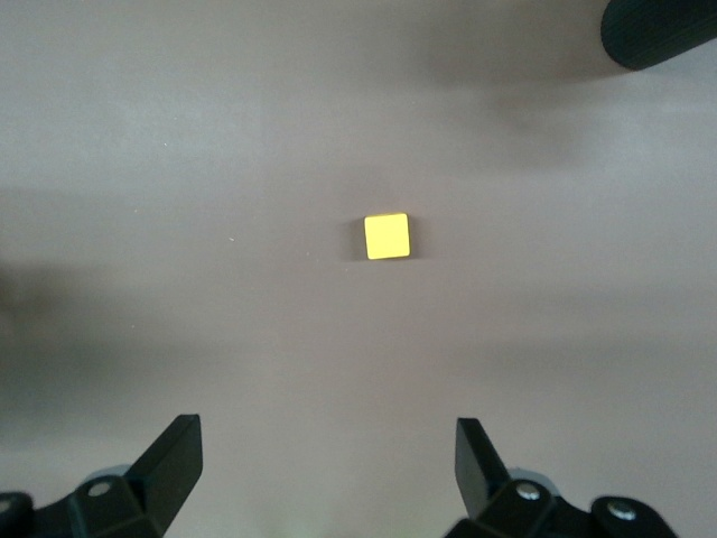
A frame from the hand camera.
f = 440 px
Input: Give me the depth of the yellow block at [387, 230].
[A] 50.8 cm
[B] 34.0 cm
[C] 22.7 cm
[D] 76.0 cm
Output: [A]
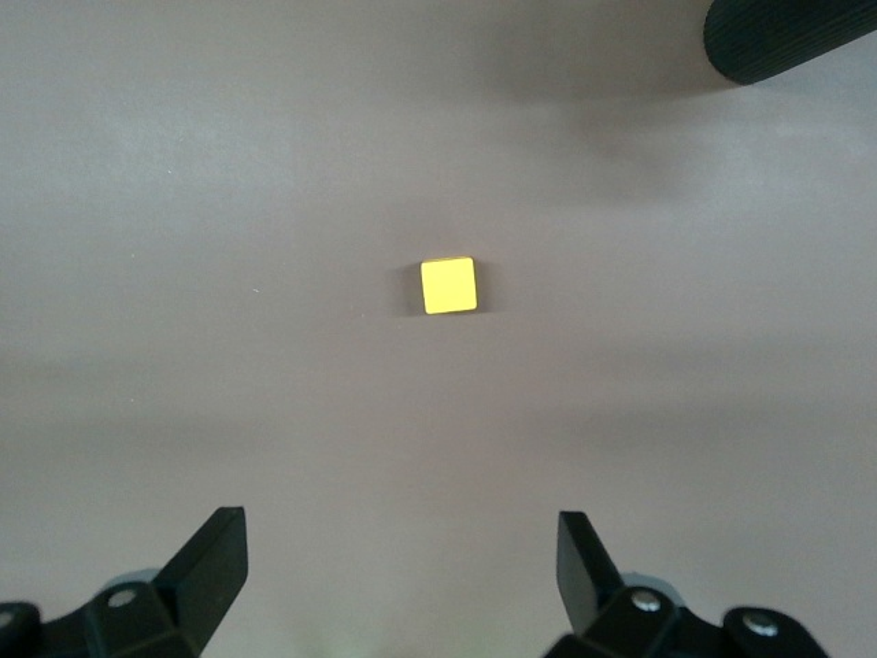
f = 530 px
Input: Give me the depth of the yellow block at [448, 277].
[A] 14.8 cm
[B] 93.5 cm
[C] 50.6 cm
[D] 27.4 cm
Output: [C]
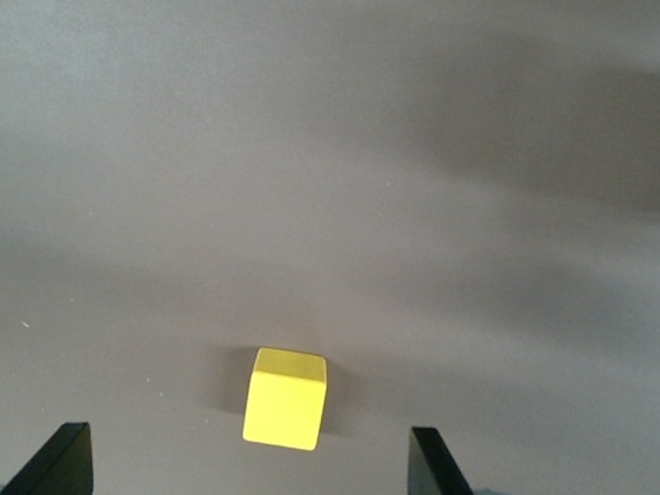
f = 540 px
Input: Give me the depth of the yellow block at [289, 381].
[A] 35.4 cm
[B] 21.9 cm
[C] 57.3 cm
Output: [A]
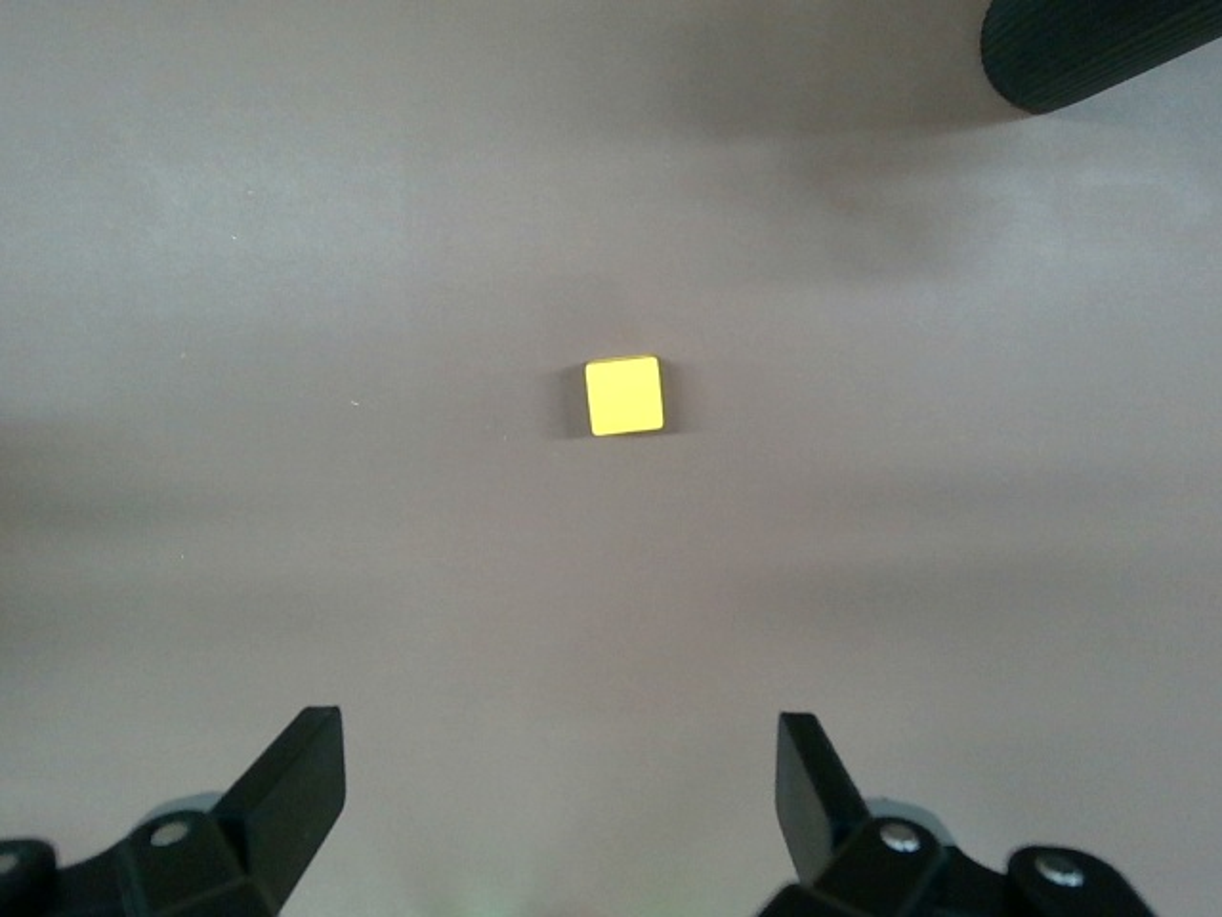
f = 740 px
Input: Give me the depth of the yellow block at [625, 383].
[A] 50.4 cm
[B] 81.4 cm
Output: [A]
